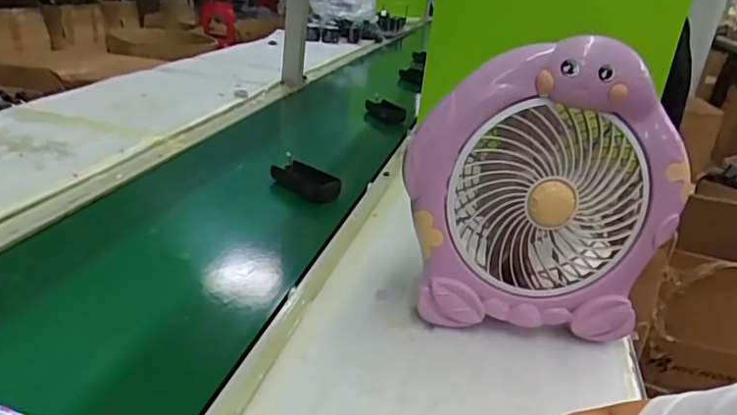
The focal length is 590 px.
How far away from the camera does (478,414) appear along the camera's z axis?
1.476ft

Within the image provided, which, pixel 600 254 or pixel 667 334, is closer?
pixel 600 254

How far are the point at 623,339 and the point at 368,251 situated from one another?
0.924ft

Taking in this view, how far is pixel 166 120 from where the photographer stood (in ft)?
3.564

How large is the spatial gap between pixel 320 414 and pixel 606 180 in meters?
0.325

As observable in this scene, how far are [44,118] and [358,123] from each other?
26.06 inches

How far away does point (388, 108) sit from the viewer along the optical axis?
1.271 m

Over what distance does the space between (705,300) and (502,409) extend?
0.913 metres

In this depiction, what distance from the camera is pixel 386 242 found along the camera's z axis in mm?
701

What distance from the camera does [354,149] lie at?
1168mm

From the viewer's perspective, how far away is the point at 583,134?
0.502 meters

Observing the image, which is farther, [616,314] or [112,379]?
[112,379]

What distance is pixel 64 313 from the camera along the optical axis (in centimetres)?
63.3

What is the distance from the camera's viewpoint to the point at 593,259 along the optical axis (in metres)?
0.560

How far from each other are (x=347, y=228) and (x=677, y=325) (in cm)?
85.1

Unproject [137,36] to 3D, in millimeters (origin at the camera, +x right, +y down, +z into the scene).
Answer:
(-1037, -767, 2672)

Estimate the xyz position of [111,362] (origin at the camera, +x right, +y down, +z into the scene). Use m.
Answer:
(-0.291, 0.175, 0.672)

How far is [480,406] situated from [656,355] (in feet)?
3.135

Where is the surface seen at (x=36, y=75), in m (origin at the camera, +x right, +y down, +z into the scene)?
(-1.056, -0.422, 1.900)

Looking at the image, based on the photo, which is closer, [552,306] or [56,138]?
[552,306]

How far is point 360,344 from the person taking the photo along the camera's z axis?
1.697 feet

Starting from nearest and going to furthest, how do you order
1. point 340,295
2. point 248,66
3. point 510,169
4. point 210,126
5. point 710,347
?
point 510,169 < point 340,295 < point 210,126 < point 710,347 < point 248,66

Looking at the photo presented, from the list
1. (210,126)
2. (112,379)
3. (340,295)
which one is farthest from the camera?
(210,126)
